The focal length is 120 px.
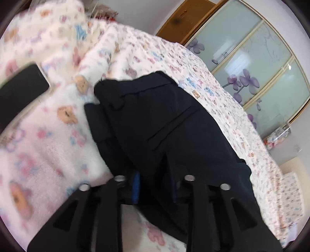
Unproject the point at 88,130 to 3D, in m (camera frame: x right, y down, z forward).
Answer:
(-0.061, 0.003, 0.098)

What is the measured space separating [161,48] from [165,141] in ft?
1.439

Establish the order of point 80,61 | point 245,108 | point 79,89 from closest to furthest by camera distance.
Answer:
1. point 79,89
2. point 80,61
3. point 245,108

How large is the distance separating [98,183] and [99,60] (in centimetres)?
17.4

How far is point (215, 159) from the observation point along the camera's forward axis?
0.516 ft

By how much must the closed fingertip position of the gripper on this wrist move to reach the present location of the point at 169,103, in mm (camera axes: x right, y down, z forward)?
(23, -68, 39)

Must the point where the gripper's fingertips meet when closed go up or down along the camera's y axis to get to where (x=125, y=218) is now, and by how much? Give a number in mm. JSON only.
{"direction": "down", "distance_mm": 38}

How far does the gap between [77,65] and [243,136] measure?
650 mm

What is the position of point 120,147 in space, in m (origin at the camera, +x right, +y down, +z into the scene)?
(-0.032, 0.020, 0.108)

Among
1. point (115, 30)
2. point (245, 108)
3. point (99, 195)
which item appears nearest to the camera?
point (99, 195)

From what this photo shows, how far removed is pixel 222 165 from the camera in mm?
157

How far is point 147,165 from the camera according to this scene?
10.4 cm

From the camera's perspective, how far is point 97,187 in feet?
0.218

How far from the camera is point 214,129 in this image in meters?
0.199

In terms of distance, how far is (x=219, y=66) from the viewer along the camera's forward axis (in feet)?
5.338

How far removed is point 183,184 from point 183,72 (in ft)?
1.415

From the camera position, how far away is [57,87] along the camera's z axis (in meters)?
0.086

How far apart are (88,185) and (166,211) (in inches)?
2.74

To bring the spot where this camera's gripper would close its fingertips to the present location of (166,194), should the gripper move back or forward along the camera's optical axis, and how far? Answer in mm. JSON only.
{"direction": "back", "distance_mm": 34}

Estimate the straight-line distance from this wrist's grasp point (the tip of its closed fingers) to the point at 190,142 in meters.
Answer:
0.054

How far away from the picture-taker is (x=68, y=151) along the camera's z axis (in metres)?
0.069

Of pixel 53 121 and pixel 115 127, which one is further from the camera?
pixel 115 127

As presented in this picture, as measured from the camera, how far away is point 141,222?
0.259 feet

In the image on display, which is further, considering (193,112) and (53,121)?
(193,112)

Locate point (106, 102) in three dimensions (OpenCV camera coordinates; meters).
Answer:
(-0.051, -0.026, 0.118)

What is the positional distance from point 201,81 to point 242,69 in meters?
1.713

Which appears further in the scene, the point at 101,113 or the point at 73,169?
the point at 101,113
